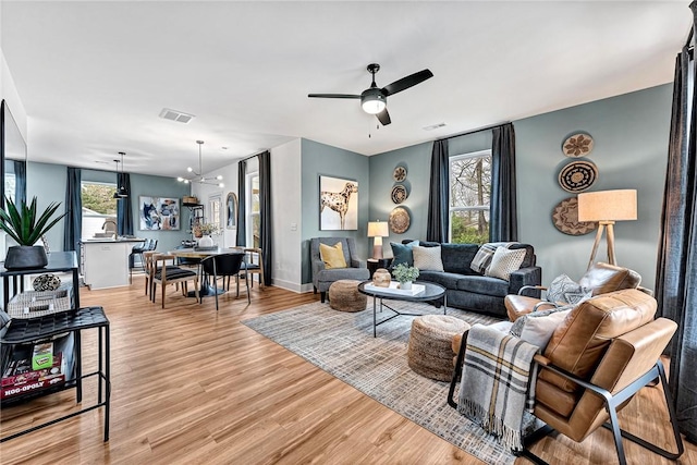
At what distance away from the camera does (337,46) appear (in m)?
2.43

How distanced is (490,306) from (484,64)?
2.75m

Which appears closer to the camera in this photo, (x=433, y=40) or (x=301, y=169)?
(x=433, y=40)

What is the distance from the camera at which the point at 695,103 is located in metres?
1.82

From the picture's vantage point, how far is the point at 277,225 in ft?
18.6

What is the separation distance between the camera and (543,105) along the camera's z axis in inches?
145

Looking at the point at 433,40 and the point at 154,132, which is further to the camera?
the point at 154,132

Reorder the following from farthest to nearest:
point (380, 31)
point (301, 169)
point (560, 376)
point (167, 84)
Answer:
point (301, 169) > point (167, 84) > point (380, 31) > point (560, 376)

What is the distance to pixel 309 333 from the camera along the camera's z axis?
3139 millimetres

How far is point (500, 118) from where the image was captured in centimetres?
412

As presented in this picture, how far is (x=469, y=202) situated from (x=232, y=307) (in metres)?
4.15

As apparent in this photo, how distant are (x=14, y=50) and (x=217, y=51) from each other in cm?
172

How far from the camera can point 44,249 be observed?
176 cm

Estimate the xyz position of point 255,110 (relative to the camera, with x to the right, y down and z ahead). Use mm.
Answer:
(-1242, -1627, 3820)

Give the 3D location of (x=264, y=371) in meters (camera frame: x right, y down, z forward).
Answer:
(-0.70, 1.15, 2.36)

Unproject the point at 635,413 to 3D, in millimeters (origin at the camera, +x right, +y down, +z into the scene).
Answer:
(1870, 1178, 1866)

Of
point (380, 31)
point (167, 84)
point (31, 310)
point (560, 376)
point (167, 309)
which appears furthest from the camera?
point (167, 309)

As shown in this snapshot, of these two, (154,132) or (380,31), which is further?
(154,132)

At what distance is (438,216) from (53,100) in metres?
5.53

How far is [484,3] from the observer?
199cm

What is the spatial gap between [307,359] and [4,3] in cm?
340

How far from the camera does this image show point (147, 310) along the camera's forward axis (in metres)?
4.03

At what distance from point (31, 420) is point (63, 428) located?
0.84ft
